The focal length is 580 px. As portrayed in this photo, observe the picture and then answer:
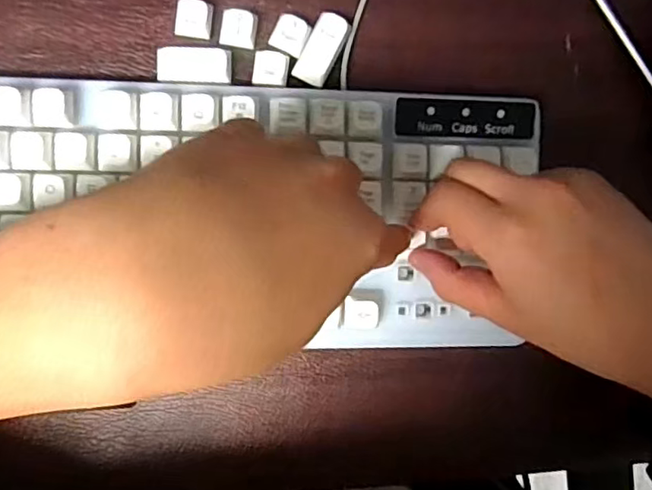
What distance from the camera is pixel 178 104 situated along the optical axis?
27.4 centimetres

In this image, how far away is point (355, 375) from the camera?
0.311 metres

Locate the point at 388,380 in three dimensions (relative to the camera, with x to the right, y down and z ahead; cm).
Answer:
(3.4, 7.2, 31.4)

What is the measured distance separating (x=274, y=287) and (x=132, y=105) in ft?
0.515

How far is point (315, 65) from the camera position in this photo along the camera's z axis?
0.967 feet

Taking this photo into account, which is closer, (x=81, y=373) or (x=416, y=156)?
(x=81, y=373)

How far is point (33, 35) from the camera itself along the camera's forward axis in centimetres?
29.2

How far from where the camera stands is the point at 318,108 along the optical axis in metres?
0.281

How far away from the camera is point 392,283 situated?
0.973 ft

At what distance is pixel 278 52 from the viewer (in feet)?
0.968

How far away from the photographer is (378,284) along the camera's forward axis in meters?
0.294

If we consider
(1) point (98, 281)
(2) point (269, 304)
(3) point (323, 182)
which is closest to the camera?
(1) point (98, 281)

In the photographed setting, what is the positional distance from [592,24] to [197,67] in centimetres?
21.3

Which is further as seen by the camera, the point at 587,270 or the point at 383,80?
the point at 383,80

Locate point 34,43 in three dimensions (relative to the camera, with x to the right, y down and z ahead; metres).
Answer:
(-0.146, -0.100, 0.292)

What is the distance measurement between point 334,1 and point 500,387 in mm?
221

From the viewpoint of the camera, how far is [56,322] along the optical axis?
0.134m

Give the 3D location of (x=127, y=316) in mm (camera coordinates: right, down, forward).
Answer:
(-45, 16, 133)

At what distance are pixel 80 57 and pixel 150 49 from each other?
35 mm

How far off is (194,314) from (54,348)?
0.106ft

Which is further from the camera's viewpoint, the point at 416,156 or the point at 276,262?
the point at 416,156

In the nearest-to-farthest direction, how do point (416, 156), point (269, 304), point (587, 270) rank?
point (269, 304) → point (587, 270) → point (416, 156)

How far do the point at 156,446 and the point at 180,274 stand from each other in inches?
7.75
